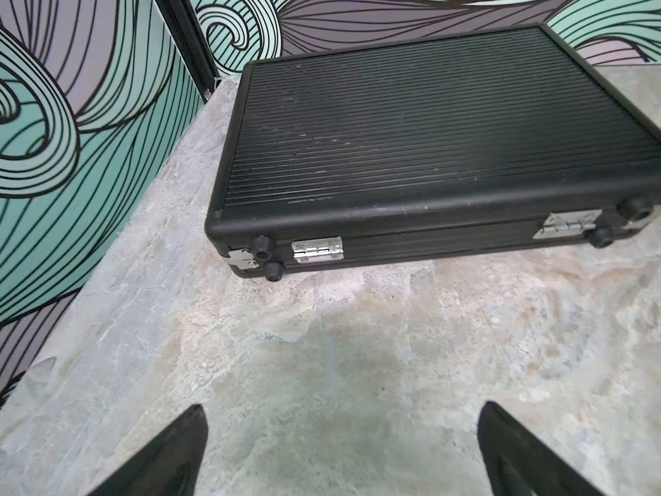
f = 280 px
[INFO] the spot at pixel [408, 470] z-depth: 0.146 metres
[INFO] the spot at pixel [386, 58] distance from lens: 0.266 metres
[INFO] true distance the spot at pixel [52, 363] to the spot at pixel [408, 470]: 0.258 metres
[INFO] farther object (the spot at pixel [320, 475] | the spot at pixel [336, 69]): The spot at pixel [336, 69]
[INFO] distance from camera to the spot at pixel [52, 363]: 0.213 metres
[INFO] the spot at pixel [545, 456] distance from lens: 0.066 metres
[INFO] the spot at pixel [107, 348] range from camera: 0.212 metres
